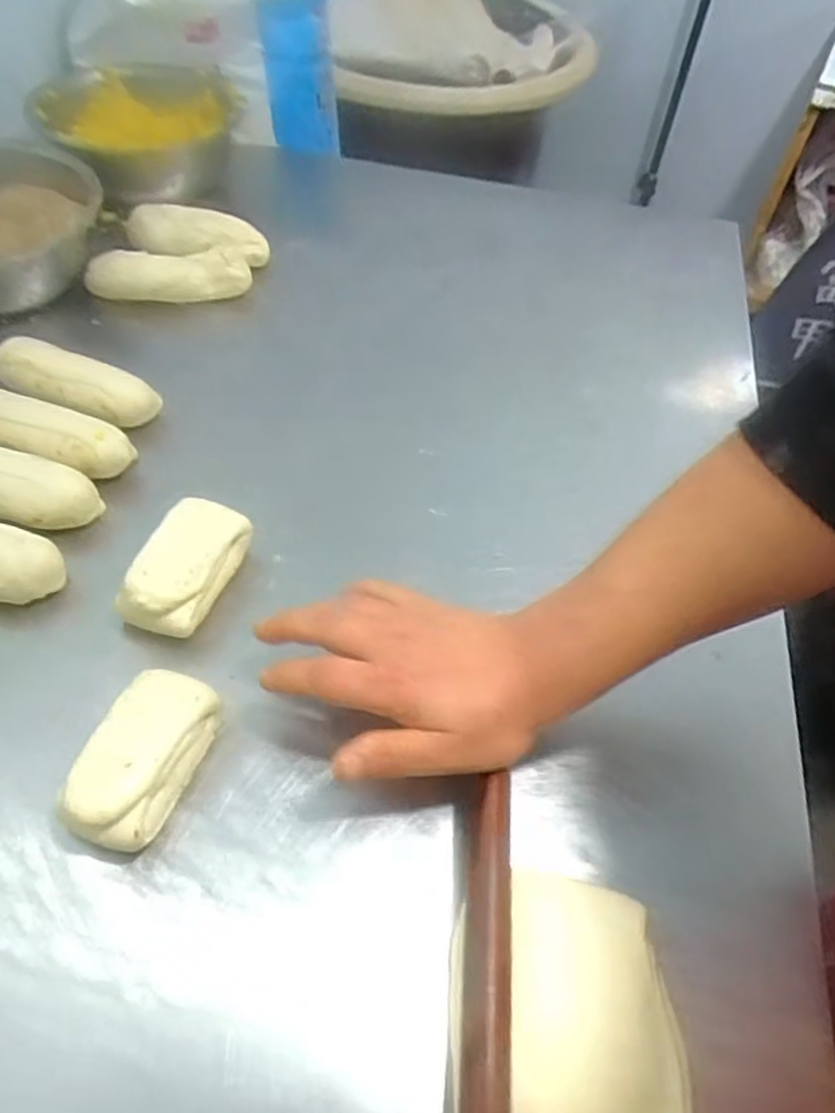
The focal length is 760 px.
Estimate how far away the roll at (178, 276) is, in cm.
67.3
